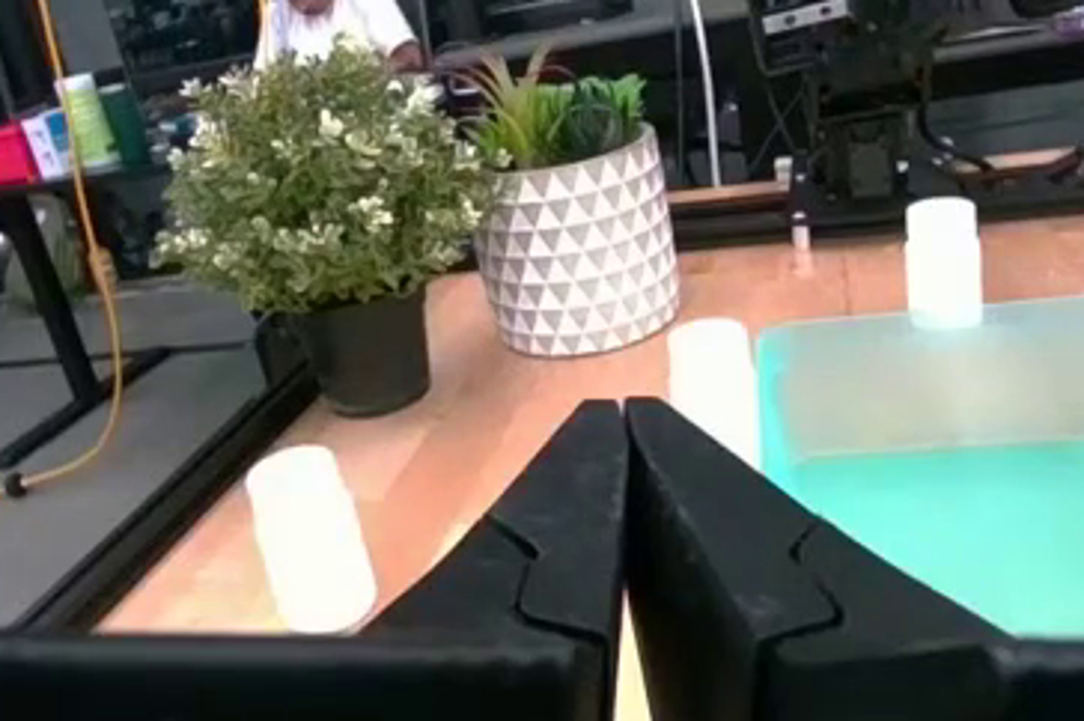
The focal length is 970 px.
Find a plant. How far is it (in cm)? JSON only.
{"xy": [332, 189], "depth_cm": 51.2}
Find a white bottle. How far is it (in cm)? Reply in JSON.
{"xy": [939, 218], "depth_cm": 54.2}
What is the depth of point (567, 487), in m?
0.080
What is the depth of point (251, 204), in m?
0.516
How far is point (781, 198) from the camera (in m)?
0.818
